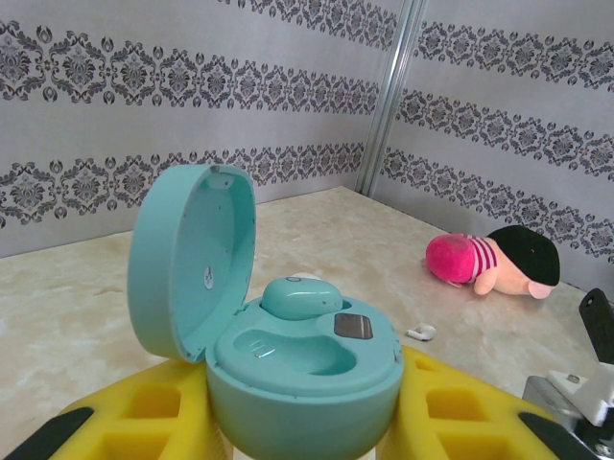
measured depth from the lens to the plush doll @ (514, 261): 52.3 centimetres
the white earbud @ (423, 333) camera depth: 42.7 centimetres
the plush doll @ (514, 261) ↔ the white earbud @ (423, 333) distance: 20.1 centimetres
